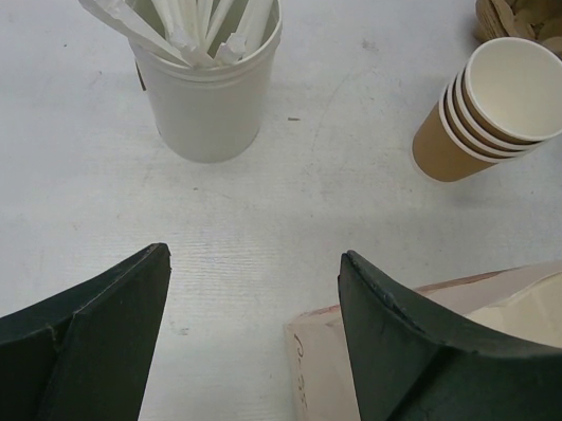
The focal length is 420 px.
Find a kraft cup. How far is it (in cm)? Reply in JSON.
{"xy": [521, 95], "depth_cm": 32.7}
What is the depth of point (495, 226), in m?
0.416
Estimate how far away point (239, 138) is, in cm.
37.8
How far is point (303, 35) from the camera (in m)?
0.459
